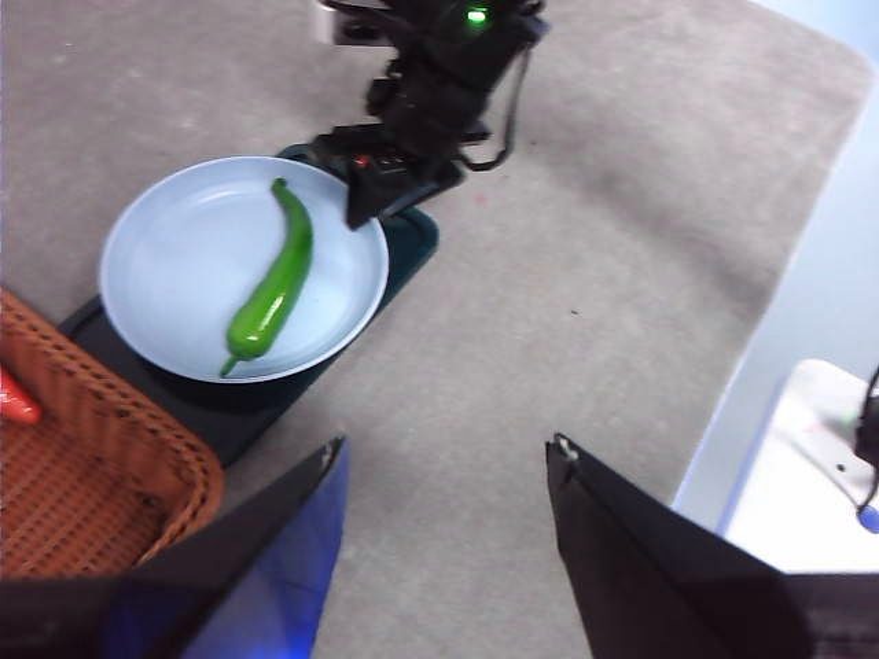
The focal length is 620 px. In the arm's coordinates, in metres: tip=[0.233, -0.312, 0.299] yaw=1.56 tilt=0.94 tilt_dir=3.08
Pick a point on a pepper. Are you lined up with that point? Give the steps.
Pepper: pixel (272, 283)
Where the gripper would land, going straight down: (418, 636)
Offset right in the image: about -0.111 m
Offset up in the image: about 0.226 m
Image right, in the arm's axes = (cos(yaw), sin(yaw)) = (cos(1.56), sin(1.56)) = (0.011, 1.000)
Image up, in the arm's axes = (-sin(yaw), cos(yaw)) = (-1.000, 0.011)
Move = offset right * image right + offset up * image up = -0.111 * (0.011, 1.000) + 0.226 * (-1.000, 0.011) = (-0.227, -0.109) m
New position = tip + move = (0.233, -0.312) + (-0.227, -0.109) = (0.006, -0.421) m
Distance to move = sqrt((-0.227)^2 + (-0.109)^2) = 0.252 m
Lined up (within 0.02 m)? 0.252 >= 0.02, so no
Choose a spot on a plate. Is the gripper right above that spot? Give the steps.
Plate: pixel (166, 260)
Where the gripper would land, going straight down: (418, 636)
Offset right in the image: about -0.194 m
Offset up in the image: about 0.251 m
Image right, in the arm's axes = (cos(yaw), sin(yaw)) = (cos(1.56), sin(1.56)) = (0.011, 1.000)
Image up, in the arm's axes = (-sin(yaw), cos(yaw)) = (-1.000, 0.011)
Move = offset right * image right + offset up * image up = -0.194 * (0.011, 1.000) + 0.251 * (-1.000, 0.011) = (-0.253, -0.191) m
New position = tip + move = (0.233, -0.312) + (-0.253, -0.191) = (-0.020, -0.503) m
Distance to move = sqrt((-0.253)^2 + (-0.191)^2) = 0.317 m
Lined up (within 0.02 m)? 0.317 >= 0.02, so no
